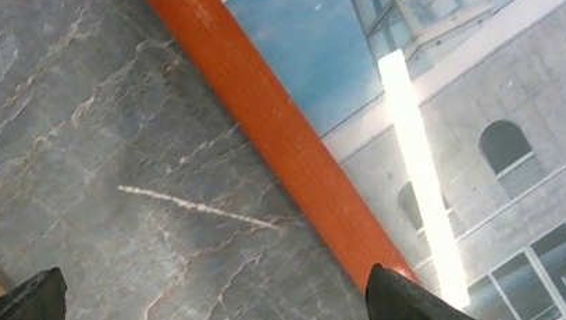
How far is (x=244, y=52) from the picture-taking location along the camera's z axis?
8.50 inches

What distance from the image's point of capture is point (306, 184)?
0.763 feet

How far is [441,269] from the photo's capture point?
0.810 feet

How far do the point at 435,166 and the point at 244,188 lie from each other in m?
0.075

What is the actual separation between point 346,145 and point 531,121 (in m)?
0.071

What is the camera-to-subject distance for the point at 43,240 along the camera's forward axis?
0.236 m

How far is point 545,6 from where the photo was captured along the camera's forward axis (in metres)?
0.232

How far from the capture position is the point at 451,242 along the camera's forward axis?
0.804 feet

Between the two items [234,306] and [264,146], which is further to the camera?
[234,306]

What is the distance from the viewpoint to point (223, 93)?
22.1 cm

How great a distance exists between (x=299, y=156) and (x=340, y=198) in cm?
2.3

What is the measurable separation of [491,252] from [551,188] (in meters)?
0.033

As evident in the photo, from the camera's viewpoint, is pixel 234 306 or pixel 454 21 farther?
pixel 234 306

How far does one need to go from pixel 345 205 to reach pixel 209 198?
0.054 m

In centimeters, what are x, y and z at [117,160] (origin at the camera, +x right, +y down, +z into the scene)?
(-6.5, 0.0, 23.4)

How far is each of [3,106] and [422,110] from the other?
0.159m

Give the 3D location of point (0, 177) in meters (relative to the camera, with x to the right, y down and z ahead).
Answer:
(-0.112, 0.007, 0.229)

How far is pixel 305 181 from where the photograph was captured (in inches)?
9.13

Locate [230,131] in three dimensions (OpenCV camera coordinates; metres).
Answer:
(-0.021, -0.011, 0.237)

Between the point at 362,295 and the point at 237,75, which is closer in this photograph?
the point at 237,75

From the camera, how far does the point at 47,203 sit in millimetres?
233
